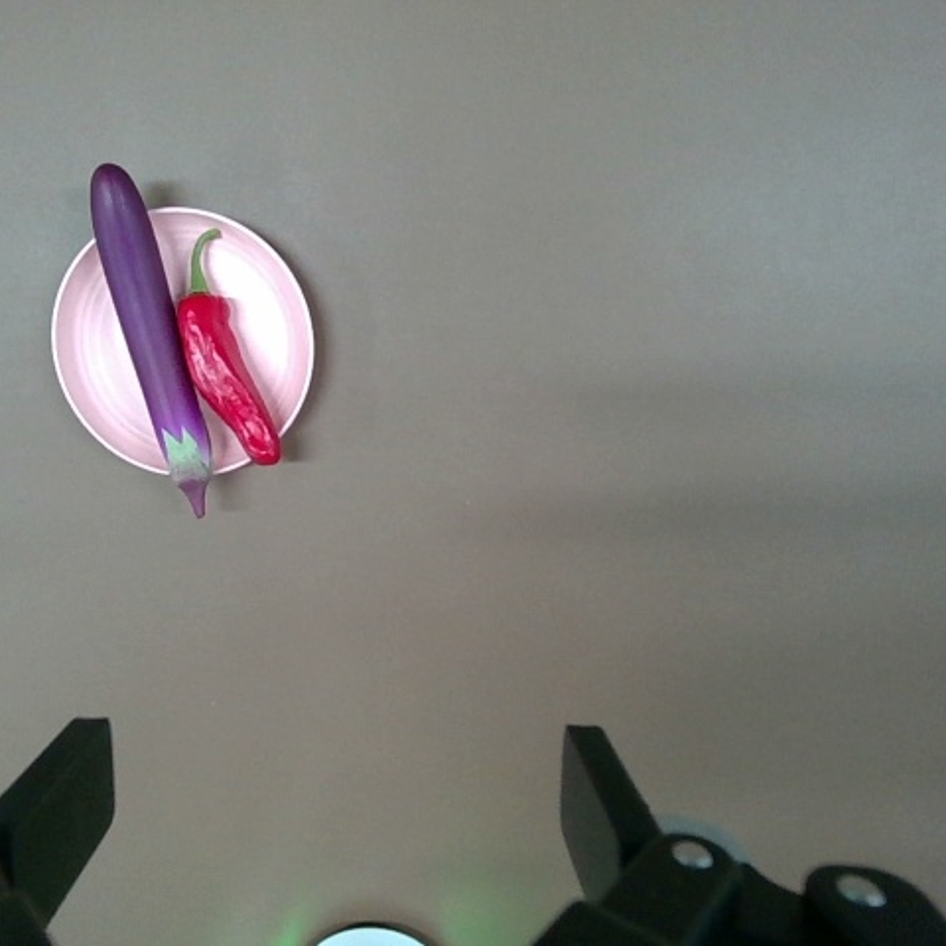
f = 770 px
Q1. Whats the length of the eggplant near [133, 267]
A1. 251 mm

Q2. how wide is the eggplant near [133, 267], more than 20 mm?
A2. yes

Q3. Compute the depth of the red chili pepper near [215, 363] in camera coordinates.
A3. 542 mm

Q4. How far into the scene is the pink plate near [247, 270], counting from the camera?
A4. 567 mm

